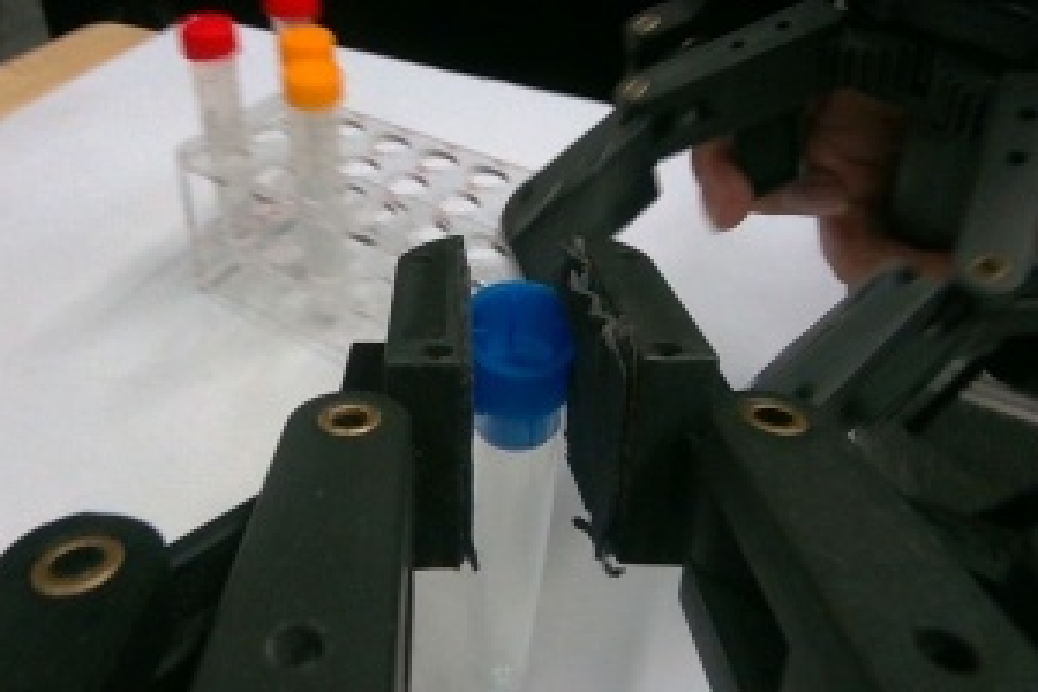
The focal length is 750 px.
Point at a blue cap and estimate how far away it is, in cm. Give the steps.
Position in the image: (520, 320)
Edges: (522, 281), (522, 448)
Size in pixels = 448 − 281 = 167 px
Real size ≈ 2.2 cm
Distance = focal length × real size ÷ size in pixels = 750 × 2.2 ÷ 167 = 9.9 cm
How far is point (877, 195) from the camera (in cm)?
18.8
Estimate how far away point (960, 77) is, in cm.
15.0
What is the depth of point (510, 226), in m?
0.159
